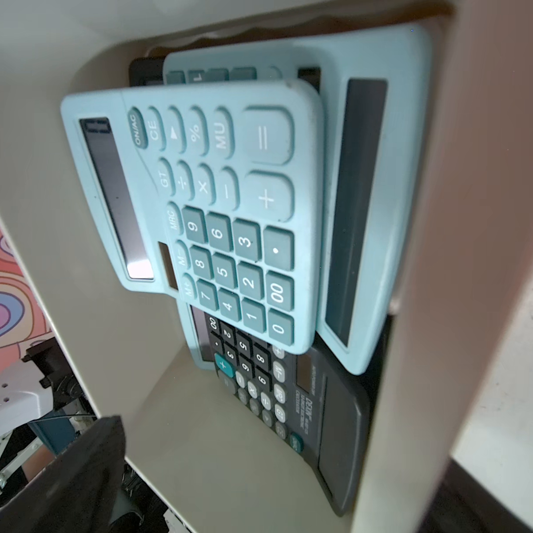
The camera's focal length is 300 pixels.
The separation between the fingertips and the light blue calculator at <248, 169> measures 9.0 centimetres.
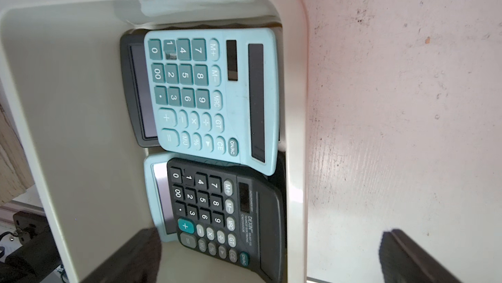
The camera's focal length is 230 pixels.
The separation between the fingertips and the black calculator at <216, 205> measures 17.8 centimetres.
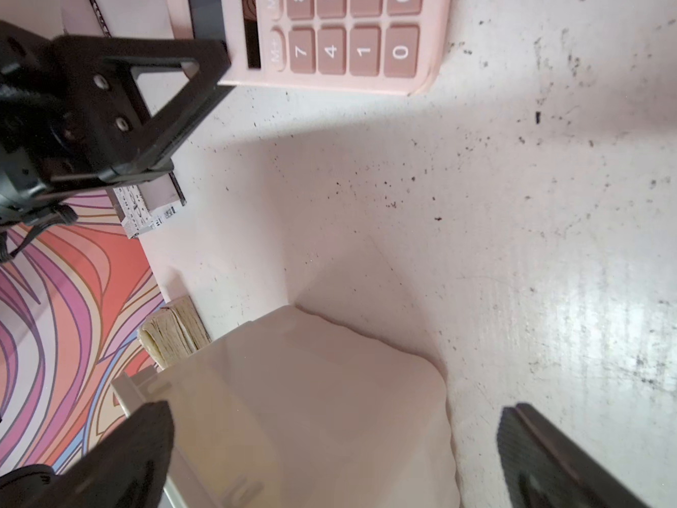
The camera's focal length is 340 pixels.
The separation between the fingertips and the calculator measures 15.6 centimetres.
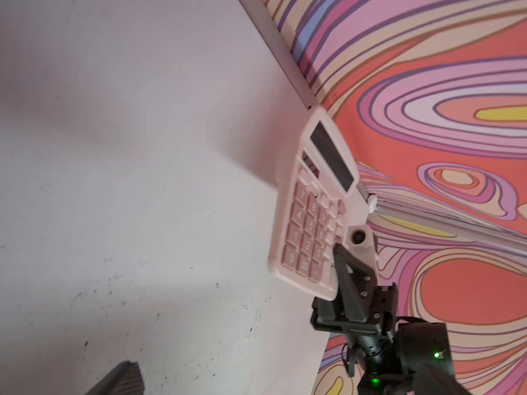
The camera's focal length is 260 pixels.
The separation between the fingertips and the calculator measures 19.0 centimetres.
